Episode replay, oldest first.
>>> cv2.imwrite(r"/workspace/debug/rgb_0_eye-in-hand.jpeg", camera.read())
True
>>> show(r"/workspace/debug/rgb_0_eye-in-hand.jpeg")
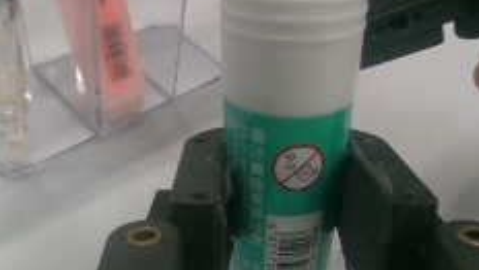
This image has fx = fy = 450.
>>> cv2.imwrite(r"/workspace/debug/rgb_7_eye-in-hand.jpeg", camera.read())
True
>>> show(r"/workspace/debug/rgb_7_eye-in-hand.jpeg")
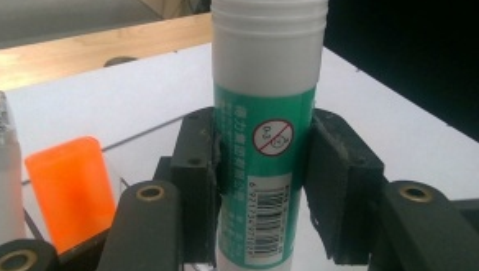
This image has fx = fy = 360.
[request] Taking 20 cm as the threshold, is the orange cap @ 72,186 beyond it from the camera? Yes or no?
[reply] no
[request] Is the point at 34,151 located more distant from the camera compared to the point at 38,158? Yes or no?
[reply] yes
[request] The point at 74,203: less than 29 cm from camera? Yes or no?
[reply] yes
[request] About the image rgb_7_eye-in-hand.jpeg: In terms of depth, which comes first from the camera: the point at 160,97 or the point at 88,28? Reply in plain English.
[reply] It looks like the point at 160,97 is nearer.
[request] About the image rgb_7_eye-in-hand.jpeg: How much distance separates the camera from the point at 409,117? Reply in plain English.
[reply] Approximately 40.9 cm.
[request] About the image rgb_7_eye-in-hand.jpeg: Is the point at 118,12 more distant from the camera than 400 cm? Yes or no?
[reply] no
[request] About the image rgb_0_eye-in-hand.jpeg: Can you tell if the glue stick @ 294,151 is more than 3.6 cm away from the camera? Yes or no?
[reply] yes
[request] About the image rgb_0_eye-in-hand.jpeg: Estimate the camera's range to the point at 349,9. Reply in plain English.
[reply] Roughly 7.0 cm from the viewpoint.
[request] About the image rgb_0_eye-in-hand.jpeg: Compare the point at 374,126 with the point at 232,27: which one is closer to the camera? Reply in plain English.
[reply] Closer: the point at 232,27
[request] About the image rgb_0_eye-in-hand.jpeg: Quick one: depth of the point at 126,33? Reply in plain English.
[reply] The depth is 16.9 cm.
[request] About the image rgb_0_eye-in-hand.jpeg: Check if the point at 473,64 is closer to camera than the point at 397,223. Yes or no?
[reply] no
